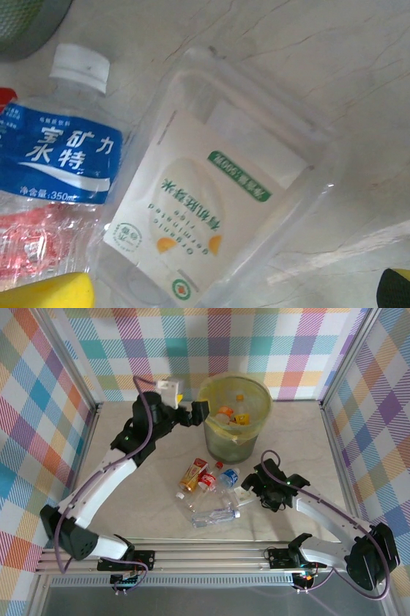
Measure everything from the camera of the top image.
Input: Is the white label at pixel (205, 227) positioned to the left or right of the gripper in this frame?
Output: Left
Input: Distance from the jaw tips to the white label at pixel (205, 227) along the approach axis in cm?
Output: 3.9 cm
